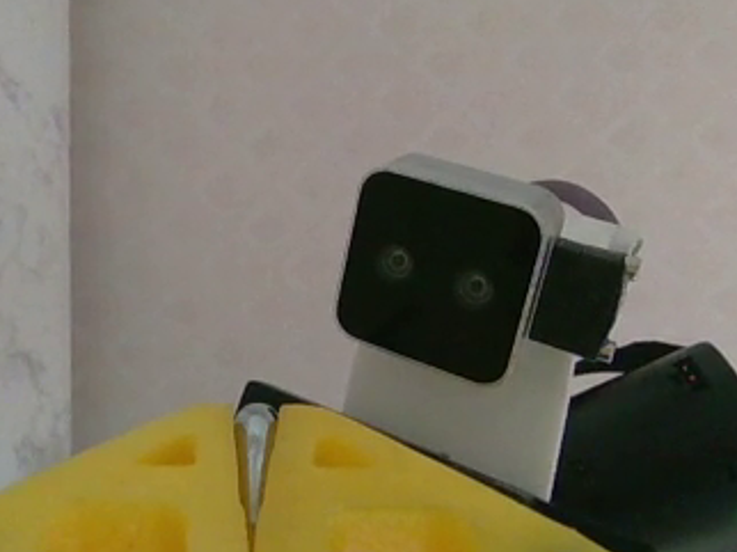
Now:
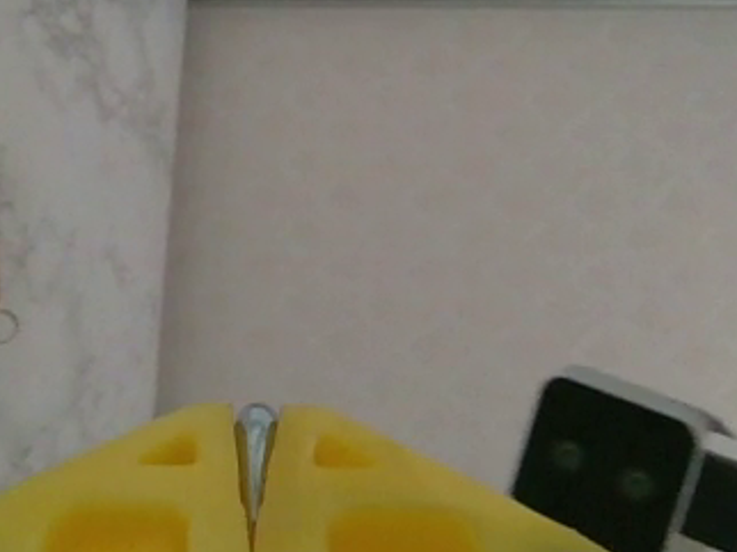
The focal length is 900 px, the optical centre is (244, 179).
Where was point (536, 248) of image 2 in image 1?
[468, 33]
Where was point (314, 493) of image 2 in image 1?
on the gripper
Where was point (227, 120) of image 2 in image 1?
out of view
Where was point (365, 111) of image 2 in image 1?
out of view
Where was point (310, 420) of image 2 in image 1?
on the gripper
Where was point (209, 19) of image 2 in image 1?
out of view
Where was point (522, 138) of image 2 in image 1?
out of view
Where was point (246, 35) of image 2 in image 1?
out of view
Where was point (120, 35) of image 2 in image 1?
out of view
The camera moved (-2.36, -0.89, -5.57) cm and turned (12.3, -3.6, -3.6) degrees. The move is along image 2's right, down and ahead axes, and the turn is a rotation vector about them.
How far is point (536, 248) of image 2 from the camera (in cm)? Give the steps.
In image 1: (468, 33)
Lens distortion: small
Without the rotation = (468, 33) rotated by (-12.3, 3.6, 3.6) degrees = (529, 243)
Parallax in x = 529 - 536 = -7 px, too small to triangulate
Estimated depth ≈ 79.6 cm
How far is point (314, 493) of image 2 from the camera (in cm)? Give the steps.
In image 1: it moves with the camera, so can't triangulate
Estimated depth ≈ 7.3 cm
